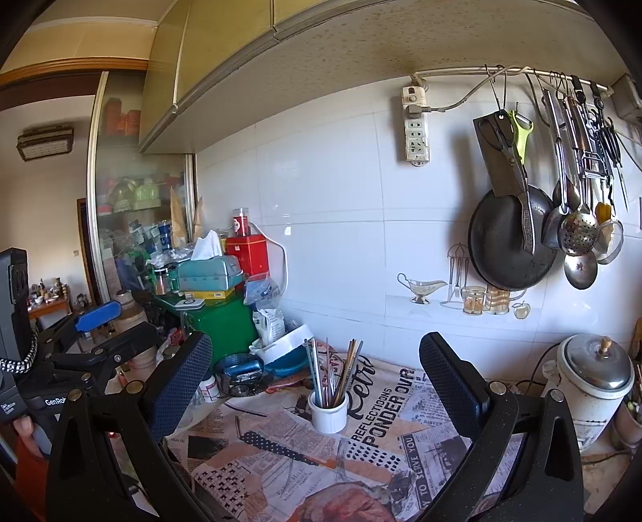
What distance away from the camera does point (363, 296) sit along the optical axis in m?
0.697

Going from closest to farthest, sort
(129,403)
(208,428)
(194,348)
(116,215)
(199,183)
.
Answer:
(129,403) < (194,348) < (208,428) < (116,215) < (199,183)

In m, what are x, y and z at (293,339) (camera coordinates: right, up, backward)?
(-0.058, -0.210, -0.682)

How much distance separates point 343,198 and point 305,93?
33.6cm

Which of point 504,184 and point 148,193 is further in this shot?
point 148,193

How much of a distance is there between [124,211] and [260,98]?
761mm

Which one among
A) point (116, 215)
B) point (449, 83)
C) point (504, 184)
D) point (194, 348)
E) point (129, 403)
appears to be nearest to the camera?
point (129, 403)

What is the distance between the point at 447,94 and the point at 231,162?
800 mm

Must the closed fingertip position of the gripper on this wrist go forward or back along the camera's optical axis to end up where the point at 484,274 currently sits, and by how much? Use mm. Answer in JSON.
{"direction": "forward", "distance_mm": 328}

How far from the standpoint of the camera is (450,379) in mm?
84

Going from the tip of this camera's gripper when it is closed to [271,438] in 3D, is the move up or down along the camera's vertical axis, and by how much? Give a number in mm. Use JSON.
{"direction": "down", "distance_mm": 380}

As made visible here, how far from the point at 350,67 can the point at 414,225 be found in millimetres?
423

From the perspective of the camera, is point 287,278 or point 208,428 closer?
point 208,428

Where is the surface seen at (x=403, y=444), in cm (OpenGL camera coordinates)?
(20.2, -40.6, -42.8)

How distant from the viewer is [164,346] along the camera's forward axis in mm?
641

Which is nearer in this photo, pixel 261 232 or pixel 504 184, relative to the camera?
pixel 504 184

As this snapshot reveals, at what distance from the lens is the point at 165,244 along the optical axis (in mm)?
948

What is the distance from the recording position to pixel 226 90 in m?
0.495

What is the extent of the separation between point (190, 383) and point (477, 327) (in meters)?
0.647

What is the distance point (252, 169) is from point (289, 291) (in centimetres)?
45.9

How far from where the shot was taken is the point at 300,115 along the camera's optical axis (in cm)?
67.4

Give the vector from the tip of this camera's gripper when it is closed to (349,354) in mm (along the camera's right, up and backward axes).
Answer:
(83, -172, -423)

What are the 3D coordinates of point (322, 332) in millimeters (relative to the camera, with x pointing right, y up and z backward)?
(28, -226, -811)

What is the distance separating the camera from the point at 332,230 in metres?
0.708

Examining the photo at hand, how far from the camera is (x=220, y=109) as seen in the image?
609 millimetres

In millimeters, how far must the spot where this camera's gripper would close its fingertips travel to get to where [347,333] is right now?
659

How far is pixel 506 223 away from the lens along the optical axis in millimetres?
376
